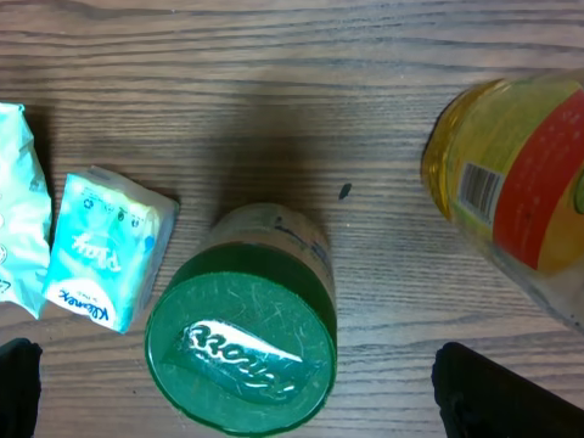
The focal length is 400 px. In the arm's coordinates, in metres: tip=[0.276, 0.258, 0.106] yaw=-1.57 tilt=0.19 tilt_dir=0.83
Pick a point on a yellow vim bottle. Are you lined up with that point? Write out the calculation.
Yellow vim bottle: at (542, 183)
Spot straight below the gripper: (258, 304)
Error right in the image ≈ 0.069 m
Error up in the image ≈ 0.042 m
Image right, in the arm's axes = (cos(yaw), sin(yaw)) = (cos(-1.57), sin(-1.57)) = (0.001, -1.000)
Image up, in the arm's axes = (-sin(yaw), cos(yaw)) = (1.000, 0.001)
Move = error right · image right + error up · image up = 0.069 · (0.001, -1.000) + 0.042 · (1.000, 0.001) = (0.042, -0.069) m
Goal = tip + move = (0.276, 0.258) + (0.042, -0.069) = (0.318, 0.189) m
Distance to move = √(0.042² + (-0.069)²) = 0.081 m
Lined up (within 0.02 m)? 0.081 ≥ 0.02, so no
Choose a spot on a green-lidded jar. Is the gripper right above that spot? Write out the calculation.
Green-lidded jar: at (240, 335)
Spot straight below the gripper: (258, 304)
Error right in the image ≈ -0.005 m
Error up in the image ≈ -0.012 m
Image right, in the arm's axes = (cos(yaw), sin(yaw)) = (cos(-1.57), sin(-1.57)) = (0.001, -1.000)
Image up, in the arm's axes = (-sin(yaw), cos(yaw)) = (1.000, 0.001)
Move = error right · image right + error up · image up = -0.005 · (0.001, -1.000) + (-0.012) · (1.000, 0.001) = (-0.012, 0.005) m
Goal = tip + move = (0.276, 0.258) + (-0.012, 0.005) = (0.264, 0.263) m
Distance to move = √((-0.012)² + 0.005²) = 0.013 m
Lined up (within 0.02 m)? 0.013 < 0.02, so yes
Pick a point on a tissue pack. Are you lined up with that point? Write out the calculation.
Tissue pack: at (110, 248)
Spot straight below the gripper: (258, 304)
Error right in the image ≈ -0.080 m
Error up in the image ≈ -0.011 m (as if seen from straight overhead; perspective puts the point's pixel above the landing spot)
Image right, in the arm's axes = (cos(yaw), sin(yaw)) = (cos(-1.57), sin(-1.57)) = (0.001, -1.000)
Image up, in the arm's axes = (-sin(yaw), cos(yaw)) = (1.000, 0.001)
Move = error right · image right + error up · image up = -0.080 · (0.001, -1.000) + (-0.011) · (1.000, 0.001) = (-0.011, 0.080) m
Goal = tip + move = (0.276, 0.258) + (-0.011, 0.080) = (0.265, 0.338) m
Distance to move = √((-0.011)² + 0.080²) = 0.081 m
Lined up (within 0.02 m)? 0.081 ≥ 0.02, so no
